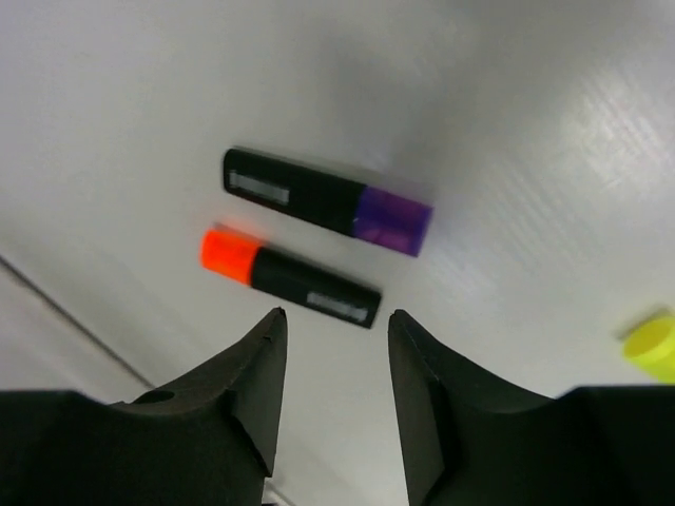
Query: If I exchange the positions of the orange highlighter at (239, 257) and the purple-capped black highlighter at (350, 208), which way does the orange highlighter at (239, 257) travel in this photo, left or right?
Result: right
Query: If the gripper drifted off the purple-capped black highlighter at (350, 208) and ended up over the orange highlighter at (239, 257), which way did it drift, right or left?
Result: left
